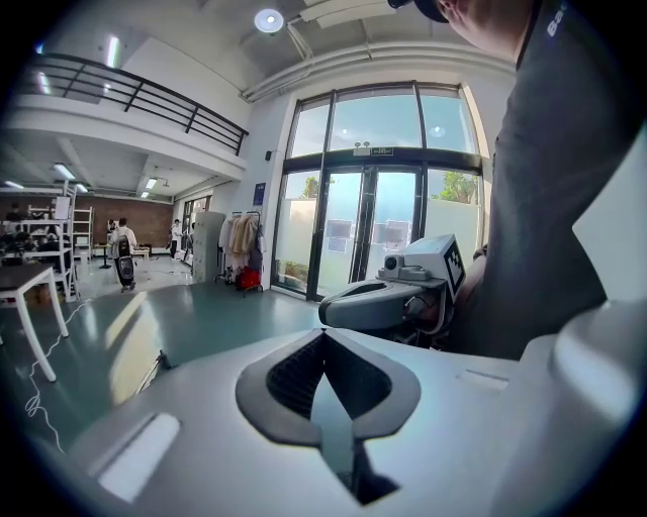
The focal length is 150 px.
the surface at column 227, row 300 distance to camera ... 220cm
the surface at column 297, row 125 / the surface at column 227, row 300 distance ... 369cm
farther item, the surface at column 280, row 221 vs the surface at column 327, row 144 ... the surface at column 280, row 221
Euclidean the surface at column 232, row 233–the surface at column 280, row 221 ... 96cm
